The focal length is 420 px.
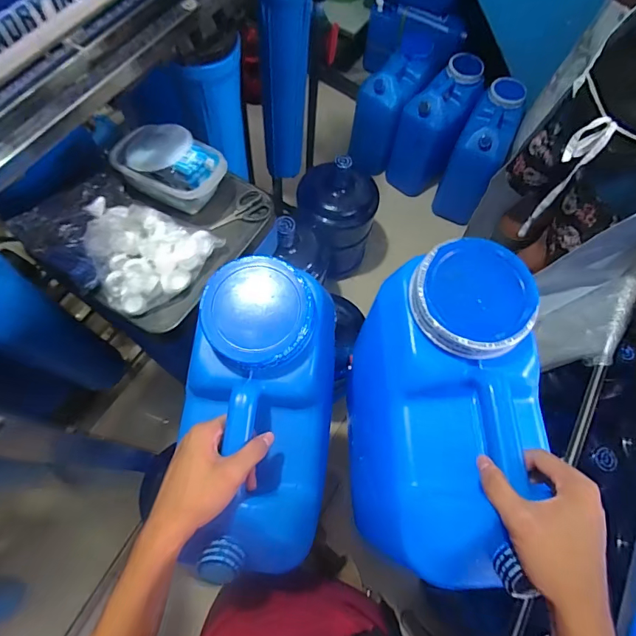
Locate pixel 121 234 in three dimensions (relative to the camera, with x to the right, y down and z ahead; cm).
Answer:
(-30.1, -12.8, 64.6)

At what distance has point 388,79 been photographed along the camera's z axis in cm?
143.9

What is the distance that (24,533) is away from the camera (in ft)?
3.54

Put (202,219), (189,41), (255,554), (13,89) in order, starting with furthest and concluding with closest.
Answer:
(202,219) > (189,41) > (13,89) > (255,554)

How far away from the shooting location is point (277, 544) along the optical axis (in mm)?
401

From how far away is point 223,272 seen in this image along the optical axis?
0.45 m

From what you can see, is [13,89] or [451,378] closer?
[451,378]

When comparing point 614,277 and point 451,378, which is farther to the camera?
point 614,277

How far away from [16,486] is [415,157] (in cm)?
162.8

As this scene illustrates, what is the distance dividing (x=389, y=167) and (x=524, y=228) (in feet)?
2.67

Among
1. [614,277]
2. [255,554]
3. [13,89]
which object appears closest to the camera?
[255,554]

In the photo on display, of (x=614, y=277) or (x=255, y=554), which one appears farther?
(x=614, y=277)

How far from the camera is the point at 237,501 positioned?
391 millimetres

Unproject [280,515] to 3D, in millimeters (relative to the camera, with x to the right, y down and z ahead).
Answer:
(-37, 190, 406)

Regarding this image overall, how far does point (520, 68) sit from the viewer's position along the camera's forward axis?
1.51 metres

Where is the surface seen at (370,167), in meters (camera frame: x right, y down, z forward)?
(0.211, -0.609, 1.713)

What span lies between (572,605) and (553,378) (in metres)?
0.98

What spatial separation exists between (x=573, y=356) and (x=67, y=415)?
1.34 m

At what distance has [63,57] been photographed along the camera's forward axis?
0.54 meters

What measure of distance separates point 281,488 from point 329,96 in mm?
1978

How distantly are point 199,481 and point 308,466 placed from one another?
0.437 ft

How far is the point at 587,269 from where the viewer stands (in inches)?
40.27

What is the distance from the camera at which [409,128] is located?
58.93 inches
